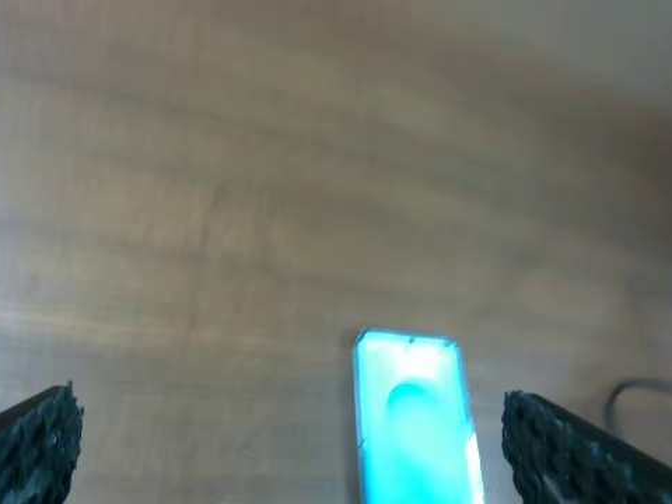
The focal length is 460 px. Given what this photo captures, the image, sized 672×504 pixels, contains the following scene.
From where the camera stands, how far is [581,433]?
7.8cm

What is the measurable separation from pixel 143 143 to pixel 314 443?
0.19m

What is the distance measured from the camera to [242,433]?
8.45 inches

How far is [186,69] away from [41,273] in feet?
0.55

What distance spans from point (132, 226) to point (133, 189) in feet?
0.07

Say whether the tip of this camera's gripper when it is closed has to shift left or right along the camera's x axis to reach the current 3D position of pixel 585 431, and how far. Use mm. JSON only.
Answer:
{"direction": "right", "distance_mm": 50}

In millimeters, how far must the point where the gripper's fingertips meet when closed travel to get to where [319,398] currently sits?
153

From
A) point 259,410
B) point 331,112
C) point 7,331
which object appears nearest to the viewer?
point 7,331

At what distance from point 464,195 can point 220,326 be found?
231 millimetres

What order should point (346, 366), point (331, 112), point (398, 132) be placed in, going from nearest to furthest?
point (346, 366) < point (331, 112) < point (398, 132)

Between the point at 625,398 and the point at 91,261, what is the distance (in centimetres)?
38.0

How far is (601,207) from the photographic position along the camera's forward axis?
464 mm

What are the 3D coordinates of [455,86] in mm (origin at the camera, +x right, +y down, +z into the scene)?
(113, -158, 440)

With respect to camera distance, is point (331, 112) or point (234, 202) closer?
point (234, 202)

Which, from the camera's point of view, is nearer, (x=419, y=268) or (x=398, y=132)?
(x=419, y=268)

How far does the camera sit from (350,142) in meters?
0.34

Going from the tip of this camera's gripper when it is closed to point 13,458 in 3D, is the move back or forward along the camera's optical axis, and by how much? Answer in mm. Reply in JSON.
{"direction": "back", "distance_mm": 24}

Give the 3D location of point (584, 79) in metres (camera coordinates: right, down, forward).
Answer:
(0.301, -0.210, 0.574)

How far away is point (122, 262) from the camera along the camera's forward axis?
0.22 meters

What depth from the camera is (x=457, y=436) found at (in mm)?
268

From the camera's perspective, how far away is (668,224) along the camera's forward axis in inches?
20.22

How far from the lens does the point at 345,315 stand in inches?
10.65

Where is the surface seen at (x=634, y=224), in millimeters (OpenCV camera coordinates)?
(301, -28, 480)

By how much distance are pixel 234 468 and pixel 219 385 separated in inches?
1.51

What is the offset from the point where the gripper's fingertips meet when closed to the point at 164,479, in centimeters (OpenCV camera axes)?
(-6.6, 6.5, 9.6)

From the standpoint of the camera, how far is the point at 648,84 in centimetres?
58.7
